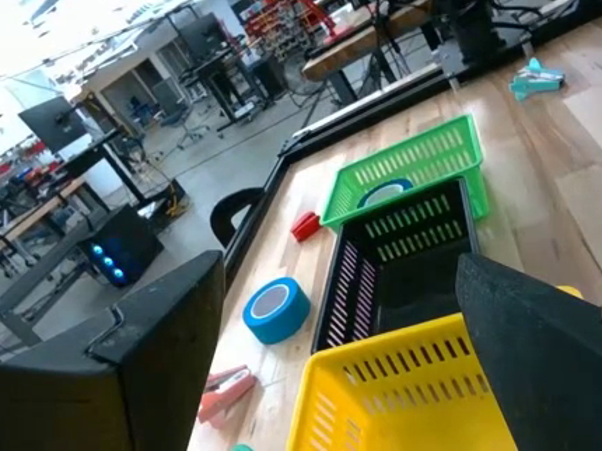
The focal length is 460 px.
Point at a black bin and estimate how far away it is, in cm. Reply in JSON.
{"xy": [405, 241], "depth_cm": 39.8}
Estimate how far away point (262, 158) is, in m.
3.708
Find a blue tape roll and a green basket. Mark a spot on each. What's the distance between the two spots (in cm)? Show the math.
Blue tape roll: pixel (277, 308), depth ≈ 40.8 cm
Green basket: pixel (436, 156), depth ≈ 46.8 cm
Difference in the image plane ≈ 21.5 cm
Depth difference = 46.8 − 40.8 = 6.0 cm
Distance = √(difference in the image plane² + depth difference²) = √(21.5² + 6.0²) = 22.3 cm
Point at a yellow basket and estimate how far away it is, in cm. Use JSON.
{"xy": [395, 394], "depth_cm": 27.0}
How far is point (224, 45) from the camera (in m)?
4.463
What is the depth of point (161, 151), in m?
4.513
